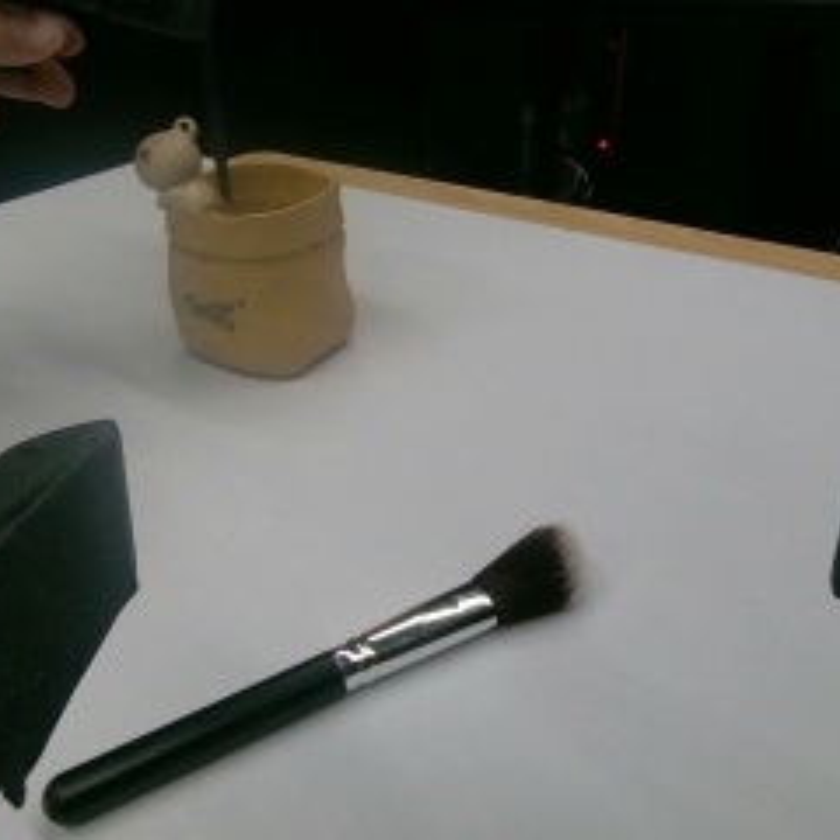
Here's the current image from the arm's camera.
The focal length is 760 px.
Operator: Could you tell me whether the pot would fit into a gap 2 in wide? (yes/no)
Robot: no
Operator: Give me the range from the camera to the pot. Tell me briefly.
Robot: Roughly 12.2 in from the viewpoint.
